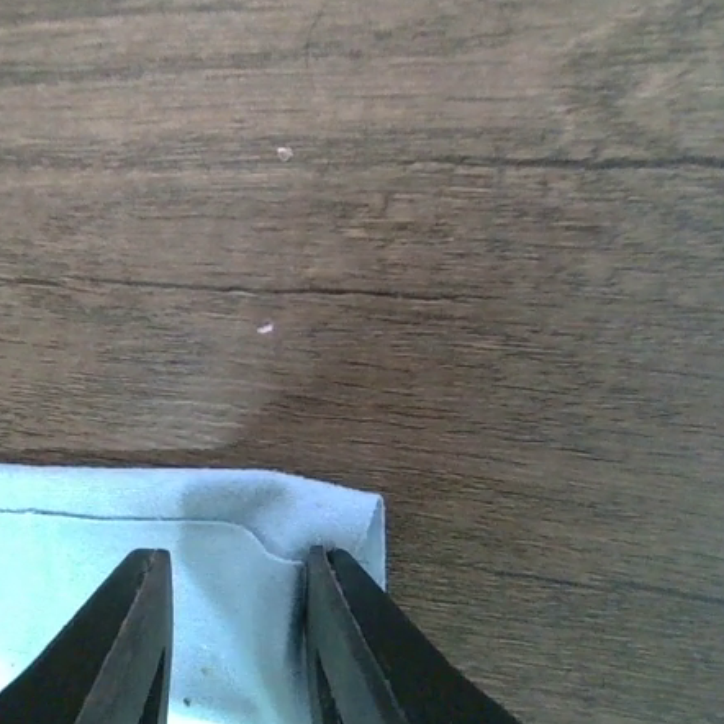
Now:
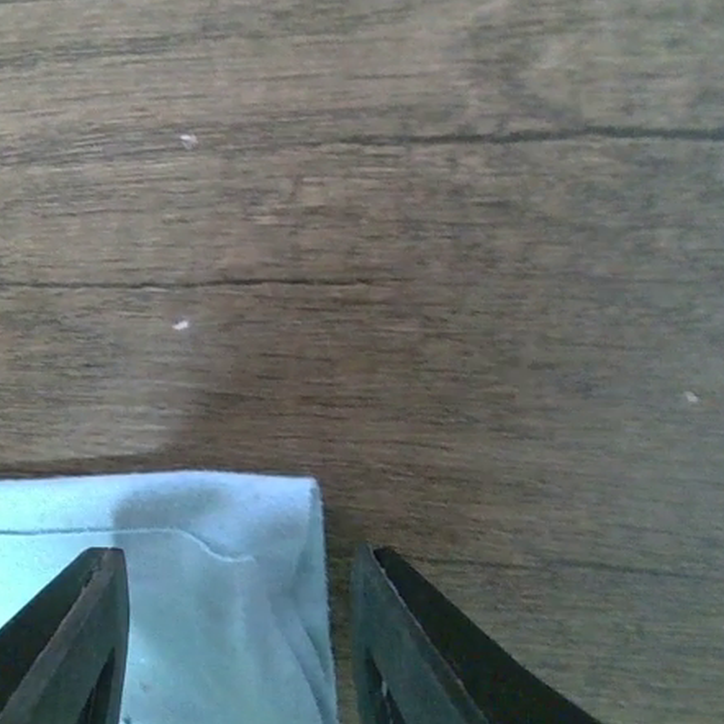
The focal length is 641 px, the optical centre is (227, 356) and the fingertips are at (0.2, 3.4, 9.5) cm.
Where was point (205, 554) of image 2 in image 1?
[262, 553]
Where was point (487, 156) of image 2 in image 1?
[579, 181]
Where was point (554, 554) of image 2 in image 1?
[623, 576]
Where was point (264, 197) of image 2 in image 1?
[354, 210]
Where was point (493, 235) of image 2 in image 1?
[581, 258]
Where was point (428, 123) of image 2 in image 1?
[521, 146]
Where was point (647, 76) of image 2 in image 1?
out of view
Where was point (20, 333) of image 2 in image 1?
[111, 327]
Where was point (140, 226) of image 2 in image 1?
[232, 233]
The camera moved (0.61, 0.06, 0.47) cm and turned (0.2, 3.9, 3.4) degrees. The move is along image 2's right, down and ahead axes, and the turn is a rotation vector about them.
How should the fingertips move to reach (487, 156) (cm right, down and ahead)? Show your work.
In image 1: (579, 181)
Lens distortion: small
Corrected for the turn = (579, 181) rotated by (-0.2, -3.9, -3.4) degrees = (514, 171)
Shift in x = 514 − 487 = 27 px
Pixels from centre = 514 − 227 = 287 px
Depth = (focal length × move right − pixels from centre × move ahead) ÷ shift = (641 × 0.61 − 287 × 0.47) ÷ 27 = (391.01 − 134.89) ÷ 27 = 256.12 ÷ 27 = 9.5 cm
Right of the camera = (x − centre x) × depth ÷ focal length = (487 − 227) × 9.5 ÷ 641 = 3.9 cm
Down from the camera = (y − centre y) × depth ÷ focal length = (156 − 356) × 9.5 ÷ 641 = -3.0 cm
From the fingertips = (right, down, depth) − fingertips = (3.9, -3.0, 9.5) − (0.2, 3.4, 9.5) = (3.7, -6.4, 0.0) cm
If I closed now, would that point be between the fingertips? no
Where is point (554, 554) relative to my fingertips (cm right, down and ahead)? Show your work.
In image 1: (623, 576)
Lens distortion: small, but the parallax is too slight for a reliable depth
Depth ≈ 9.2 cm
Right of the camera = (x − centre x) × depth ÷ focal length = (554 − 227) × 9.2 ÷ 641 = 4.7 cm
Down from the camera = (y − centre y) × depth ÷ focal length = (554 − 356) × 9.2 ÷ 641 = 2.8 cm
From the fingertips = (right, down, depth) − fingertips = (4.7, 2.8, 9.2) − (0.2, 3.4, 9.5) = (4.5, -0.6, -0.3) cm
If I closed now, would that point be between the fingertips? maybe
